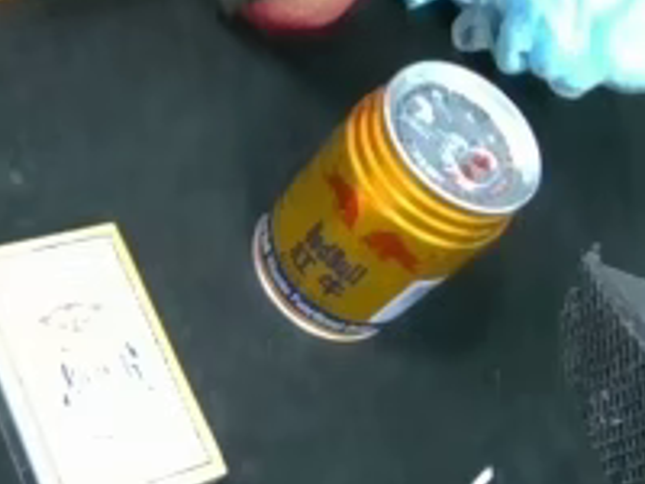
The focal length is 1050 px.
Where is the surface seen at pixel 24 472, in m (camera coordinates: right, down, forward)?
(-0.092, 0.072, 0.311)

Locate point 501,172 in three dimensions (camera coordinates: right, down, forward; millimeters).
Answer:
(56, -22, 369)

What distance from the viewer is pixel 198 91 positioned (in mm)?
439

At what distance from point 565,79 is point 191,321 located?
0.230 metres

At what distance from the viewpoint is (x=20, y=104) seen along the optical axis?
0.390 meters

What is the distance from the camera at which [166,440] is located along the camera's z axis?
33.1 centimetres

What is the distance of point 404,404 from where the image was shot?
0.410 metres

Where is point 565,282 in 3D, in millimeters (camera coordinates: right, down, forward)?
(103, 19, 491)

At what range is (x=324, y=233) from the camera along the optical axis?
37.6 cm

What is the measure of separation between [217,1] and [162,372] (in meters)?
0.186

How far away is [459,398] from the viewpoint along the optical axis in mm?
426

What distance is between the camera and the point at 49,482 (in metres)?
0.303

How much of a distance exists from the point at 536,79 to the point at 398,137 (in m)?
0.219

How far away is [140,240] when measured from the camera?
387 mm

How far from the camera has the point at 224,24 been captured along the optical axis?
1.529 ft

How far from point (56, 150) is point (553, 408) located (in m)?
0.226
